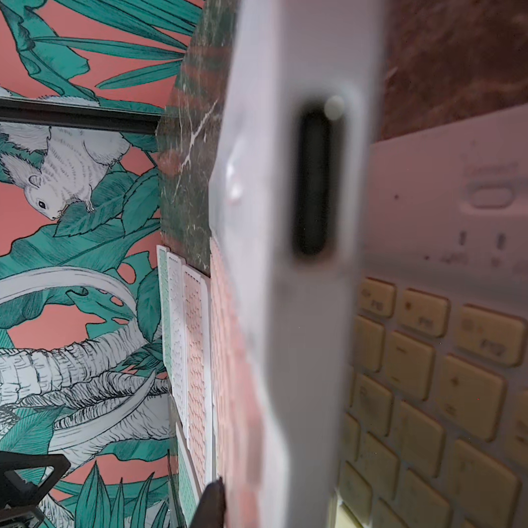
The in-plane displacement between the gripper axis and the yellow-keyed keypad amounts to 5.4 centimeters to the right and 4.0 centimeters up.
